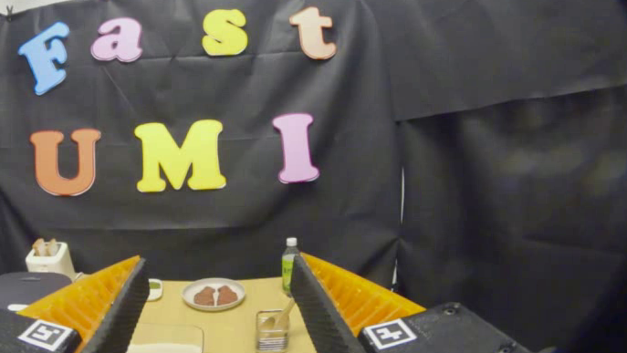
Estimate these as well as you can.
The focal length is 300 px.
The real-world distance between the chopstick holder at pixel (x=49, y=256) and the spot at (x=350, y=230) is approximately 1.132 m.
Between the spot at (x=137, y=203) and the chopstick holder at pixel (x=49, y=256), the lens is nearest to the chopstick holder at pixel (x=49, y=256).
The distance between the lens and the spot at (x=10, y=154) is 0.676 m.
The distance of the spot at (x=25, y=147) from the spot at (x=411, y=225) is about 1.655 m.
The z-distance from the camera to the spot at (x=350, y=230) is 1.226 m.
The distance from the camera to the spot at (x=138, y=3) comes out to 0.891 m.
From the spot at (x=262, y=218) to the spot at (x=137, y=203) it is 0.491 m.
